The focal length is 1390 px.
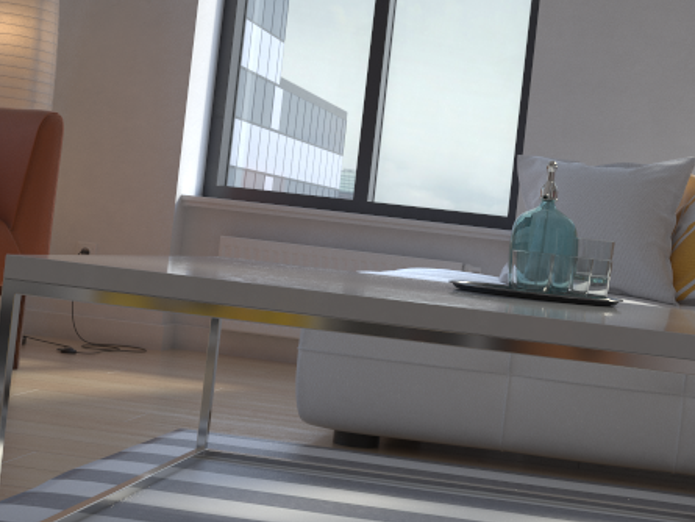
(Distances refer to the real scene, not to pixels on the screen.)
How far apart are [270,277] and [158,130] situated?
3301 millimetres

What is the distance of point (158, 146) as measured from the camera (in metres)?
5.36

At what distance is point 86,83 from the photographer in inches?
213

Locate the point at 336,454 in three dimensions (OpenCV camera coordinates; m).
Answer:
(-0.02, 0.45, 3.24)

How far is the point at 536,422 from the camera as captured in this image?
3.27 meters

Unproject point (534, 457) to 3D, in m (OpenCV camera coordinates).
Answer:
(0.49, 0.51, 3.60)

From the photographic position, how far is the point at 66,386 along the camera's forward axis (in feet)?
13.2

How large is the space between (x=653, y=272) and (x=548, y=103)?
1.43 meters

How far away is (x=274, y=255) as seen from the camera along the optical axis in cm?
532

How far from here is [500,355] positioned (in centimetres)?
329

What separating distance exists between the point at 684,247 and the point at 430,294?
190 centimetres

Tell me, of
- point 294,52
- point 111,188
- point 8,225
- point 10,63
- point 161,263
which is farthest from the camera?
point 294,52

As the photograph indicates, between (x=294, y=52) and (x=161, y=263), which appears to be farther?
(x=294, y=52)

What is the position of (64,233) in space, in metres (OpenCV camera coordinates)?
(-1.09, -0.11, 5.43)

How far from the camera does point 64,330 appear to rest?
5410mm

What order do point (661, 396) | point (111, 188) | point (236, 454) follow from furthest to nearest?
point (111, 188), point (661, 396), point (236, 454)

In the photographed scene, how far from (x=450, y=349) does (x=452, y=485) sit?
47 cm

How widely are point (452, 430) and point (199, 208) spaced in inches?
94.4

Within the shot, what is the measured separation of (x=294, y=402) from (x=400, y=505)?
5.03 feet

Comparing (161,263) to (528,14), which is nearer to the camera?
(161,263)

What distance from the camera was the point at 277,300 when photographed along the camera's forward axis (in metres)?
1.88

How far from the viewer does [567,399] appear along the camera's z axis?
3.25 metres

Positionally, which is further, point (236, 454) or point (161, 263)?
point (236, 454)
